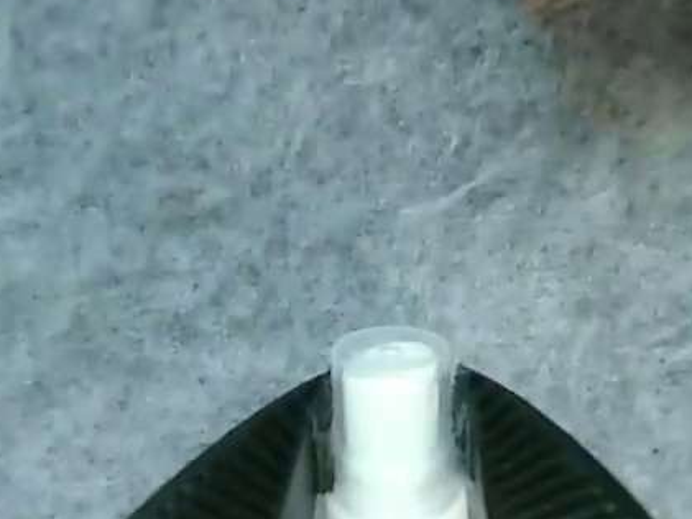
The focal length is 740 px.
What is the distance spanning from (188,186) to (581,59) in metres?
0.069

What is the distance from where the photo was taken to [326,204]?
0.426 feet

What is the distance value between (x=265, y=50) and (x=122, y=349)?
0.060 meters

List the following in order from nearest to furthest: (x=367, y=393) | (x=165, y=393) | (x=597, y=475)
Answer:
(x=597, y=475) → (x=367, y=393) → (x=165, y=393)

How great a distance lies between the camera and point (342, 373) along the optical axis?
0.121 m

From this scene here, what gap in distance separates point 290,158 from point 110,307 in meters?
0.043

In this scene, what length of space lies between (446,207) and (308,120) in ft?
0.091

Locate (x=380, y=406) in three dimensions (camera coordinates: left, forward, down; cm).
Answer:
(-0.5, 11.7, 2.3)

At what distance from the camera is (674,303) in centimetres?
12.7

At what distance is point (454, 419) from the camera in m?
0.122

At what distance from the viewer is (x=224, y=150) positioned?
12.9 cm

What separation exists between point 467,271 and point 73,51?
7.6 cm

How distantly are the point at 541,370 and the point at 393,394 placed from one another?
0.032m

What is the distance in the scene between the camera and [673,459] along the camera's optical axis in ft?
0.439

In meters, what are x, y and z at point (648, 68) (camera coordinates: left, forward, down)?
(-0.049, 0.119, -0.031)

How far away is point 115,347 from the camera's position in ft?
0.458

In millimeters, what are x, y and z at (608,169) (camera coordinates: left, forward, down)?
(-44, 123, -15)

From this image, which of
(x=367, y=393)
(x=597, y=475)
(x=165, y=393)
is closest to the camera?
(x=597, y=475)

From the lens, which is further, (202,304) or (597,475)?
(202,304)

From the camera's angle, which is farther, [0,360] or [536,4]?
[0,360]

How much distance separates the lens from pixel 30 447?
0.146m

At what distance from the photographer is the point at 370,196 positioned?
129 millimetres

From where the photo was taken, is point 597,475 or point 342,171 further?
point 342,171
